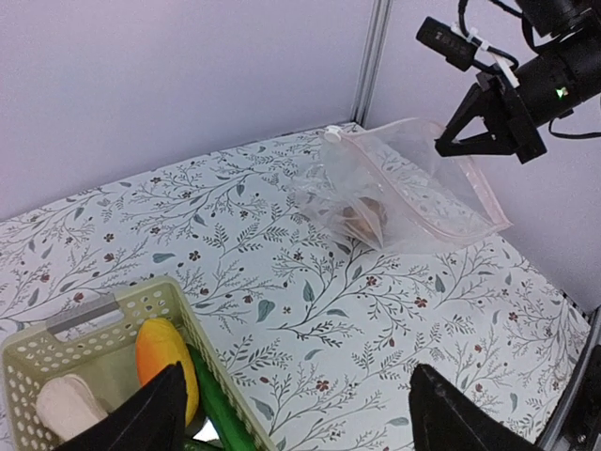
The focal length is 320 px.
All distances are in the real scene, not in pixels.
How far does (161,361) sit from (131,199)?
32.1 centimetres

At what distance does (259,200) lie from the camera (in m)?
0.516

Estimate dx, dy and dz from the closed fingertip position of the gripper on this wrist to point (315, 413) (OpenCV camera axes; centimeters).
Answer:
(1.8, 14.6, 19.5)

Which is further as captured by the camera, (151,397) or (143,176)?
(143,176)

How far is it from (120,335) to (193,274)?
0.130m

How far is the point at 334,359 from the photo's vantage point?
0.336 m

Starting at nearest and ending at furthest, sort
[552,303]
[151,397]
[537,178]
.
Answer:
[151,397], [552,303], [537,178]

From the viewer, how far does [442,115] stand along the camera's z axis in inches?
24.07

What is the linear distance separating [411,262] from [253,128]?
41.5cm

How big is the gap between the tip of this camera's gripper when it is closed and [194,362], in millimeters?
235

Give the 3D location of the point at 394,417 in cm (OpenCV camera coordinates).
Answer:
(10.4, 21.1, 28.9)

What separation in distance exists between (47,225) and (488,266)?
0.733 metres

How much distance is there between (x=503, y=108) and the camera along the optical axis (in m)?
0.229

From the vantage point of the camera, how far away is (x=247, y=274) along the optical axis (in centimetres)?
40.9

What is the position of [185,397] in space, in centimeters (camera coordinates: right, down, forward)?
(-3.8, 5.9, 9.2)

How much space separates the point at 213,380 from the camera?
0.271m

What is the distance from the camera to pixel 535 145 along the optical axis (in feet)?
0.685

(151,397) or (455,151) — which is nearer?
(151,397)

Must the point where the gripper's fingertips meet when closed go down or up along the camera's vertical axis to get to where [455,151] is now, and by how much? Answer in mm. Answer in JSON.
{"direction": "up", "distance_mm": 121}

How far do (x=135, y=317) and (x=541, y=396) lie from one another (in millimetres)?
513

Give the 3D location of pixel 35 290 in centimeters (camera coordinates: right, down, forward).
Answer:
(-36.3, 9.6, 33.3)

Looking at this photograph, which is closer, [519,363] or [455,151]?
[455,151]

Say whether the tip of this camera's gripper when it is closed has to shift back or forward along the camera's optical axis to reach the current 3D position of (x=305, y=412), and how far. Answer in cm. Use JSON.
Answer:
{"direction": "forward", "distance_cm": 19.5}

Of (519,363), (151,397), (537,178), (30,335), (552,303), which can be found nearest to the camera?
(151,397)

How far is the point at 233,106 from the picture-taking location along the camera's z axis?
1.924 ft

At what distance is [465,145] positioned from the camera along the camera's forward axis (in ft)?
0.907

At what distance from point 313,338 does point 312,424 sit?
0.101m
